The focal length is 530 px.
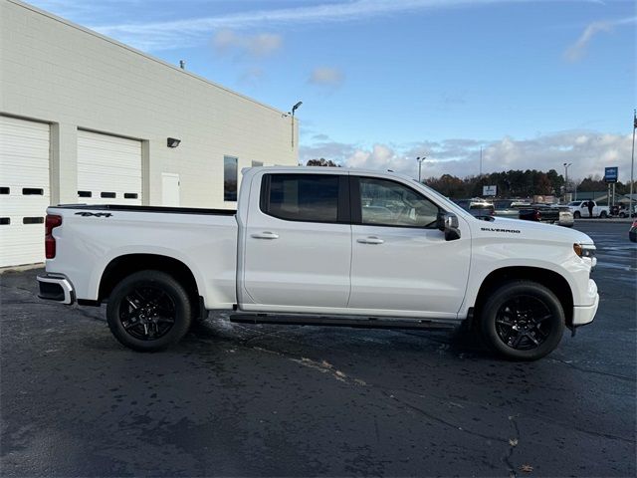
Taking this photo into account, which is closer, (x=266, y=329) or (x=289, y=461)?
(x=289, y=461)

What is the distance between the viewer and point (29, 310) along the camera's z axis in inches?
301

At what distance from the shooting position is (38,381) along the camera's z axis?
480 cm

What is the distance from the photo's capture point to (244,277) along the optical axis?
550cm

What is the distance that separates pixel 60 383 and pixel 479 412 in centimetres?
366

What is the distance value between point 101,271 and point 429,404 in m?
3.56

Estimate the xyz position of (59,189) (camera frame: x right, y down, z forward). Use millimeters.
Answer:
(-6187, -1176, 12609)

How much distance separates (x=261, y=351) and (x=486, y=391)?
7.88ft

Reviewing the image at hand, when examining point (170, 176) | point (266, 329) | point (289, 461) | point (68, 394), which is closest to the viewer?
point (289, 461)

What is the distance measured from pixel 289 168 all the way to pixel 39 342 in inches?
137

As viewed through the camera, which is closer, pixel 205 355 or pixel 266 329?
pixel 205 355

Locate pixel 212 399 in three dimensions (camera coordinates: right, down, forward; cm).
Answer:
(-89, 135, 444)

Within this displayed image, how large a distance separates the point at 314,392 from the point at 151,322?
2.07m

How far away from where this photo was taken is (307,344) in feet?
20.2

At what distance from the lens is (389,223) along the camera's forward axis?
217 inches

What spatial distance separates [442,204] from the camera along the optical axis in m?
5.49

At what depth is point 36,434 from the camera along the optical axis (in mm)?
3777

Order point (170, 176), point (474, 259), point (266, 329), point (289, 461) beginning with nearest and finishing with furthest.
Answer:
point (289, 461), point (474, 259), point (266, 329), point (170, 176)

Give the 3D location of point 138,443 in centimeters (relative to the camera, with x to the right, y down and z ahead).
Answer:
(-124, 141, 365)

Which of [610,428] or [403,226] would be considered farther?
[403,226]

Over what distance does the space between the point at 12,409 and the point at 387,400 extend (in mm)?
3029

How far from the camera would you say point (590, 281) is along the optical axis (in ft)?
18.2

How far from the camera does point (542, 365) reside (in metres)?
5.48
